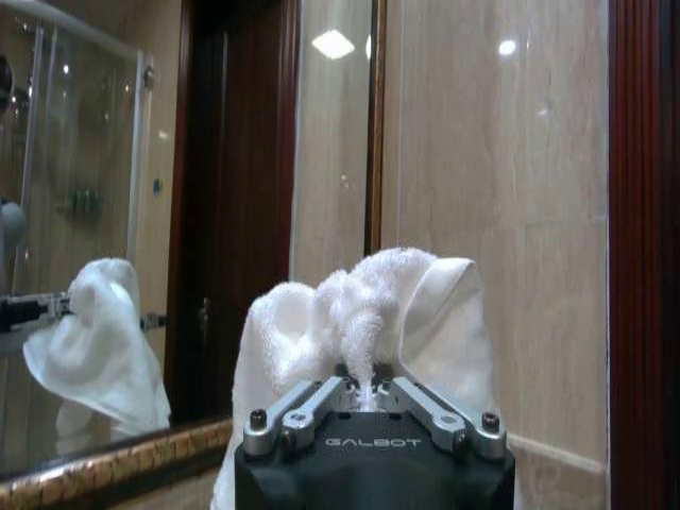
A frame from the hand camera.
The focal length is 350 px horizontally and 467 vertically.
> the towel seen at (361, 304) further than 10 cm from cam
Yes
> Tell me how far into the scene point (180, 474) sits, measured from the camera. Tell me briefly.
Approximately 39.6 cm.
